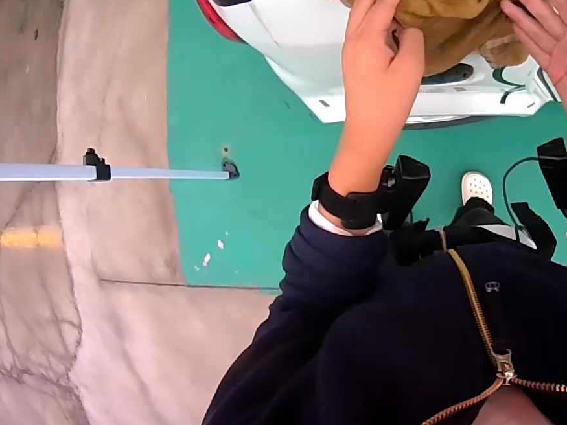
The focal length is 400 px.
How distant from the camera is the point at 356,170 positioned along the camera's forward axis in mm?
320

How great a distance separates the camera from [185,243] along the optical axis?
1700 millimetres

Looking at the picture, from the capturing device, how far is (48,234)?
2081mm

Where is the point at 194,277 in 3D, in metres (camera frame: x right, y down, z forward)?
(-0.395, 0.283, 1.711)

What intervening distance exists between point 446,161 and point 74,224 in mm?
1884

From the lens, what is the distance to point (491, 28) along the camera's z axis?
0.349m

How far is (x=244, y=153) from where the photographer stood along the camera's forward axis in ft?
5.068

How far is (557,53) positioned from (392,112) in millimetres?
176

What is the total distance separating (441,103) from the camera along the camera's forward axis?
0.922 m

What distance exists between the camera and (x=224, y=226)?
1.640 meters

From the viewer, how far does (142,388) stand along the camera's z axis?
1926 millimetres

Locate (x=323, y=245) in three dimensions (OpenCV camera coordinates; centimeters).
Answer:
(3.4, 2.9, 34.8)

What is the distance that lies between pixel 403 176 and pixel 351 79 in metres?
0.101

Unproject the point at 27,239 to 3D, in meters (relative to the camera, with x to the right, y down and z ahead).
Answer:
(-1.666, 0.178, 2.171)

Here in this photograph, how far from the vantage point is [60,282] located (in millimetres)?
2089
